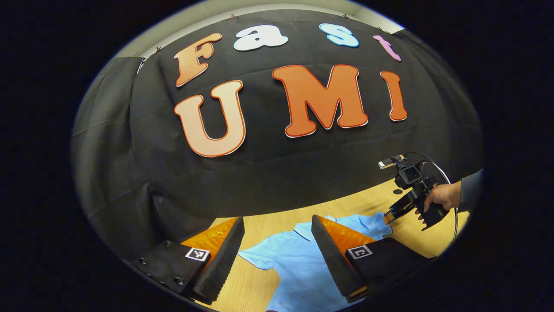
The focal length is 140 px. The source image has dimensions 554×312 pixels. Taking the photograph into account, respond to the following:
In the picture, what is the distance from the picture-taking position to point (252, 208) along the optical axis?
637 mm

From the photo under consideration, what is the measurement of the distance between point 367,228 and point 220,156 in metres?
0.655

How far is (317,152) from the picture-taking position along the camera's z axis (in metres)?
0.543

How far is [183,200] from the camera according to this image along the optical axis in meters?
0.568

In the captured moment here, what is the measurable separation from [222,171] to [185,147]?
8.98 inches

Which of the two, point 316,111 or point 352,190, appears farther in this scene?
point 352,190

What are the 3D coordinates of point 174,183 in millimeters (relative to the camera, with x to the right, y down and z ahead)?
(-503, 130, 541)

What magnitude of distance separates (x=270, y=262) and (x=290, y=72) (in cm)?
75.5

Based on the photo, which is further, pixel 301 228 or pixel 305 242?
pixel 301 228

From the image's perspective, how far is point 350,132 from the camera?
1.673 ft

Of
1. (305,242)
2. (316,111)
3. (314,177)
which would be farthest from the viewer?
(314,177)

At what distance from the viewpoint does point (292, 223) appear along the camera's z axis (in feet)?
1.751

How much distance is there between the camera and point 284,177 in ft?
1.917

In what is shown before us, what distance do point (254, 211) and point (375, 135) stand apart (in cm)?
70.4

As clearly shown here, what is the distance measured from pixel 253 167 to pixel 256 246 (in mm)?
361

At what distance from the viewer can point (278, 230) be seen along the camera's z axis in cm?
50.7

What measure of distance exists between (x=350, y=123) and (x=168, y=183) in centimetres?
88.8

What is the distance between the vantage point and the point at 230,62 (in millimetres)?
415

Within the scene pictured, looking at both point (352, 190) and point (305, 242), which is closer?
point (305, 242)

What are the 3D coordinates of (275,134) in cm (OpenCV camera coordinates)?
(0.0, -10.8, 51.5)

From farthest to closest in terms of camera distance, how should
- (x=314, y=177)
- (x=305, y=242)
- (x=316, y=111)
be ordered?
(x=314, y=177)
(x=316, y=111)
(x=305, y=242)

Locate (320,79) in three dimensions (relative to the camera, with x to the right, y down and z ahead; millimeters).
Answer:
(171, -352, 429)

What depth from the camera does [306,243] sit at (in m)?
0.386
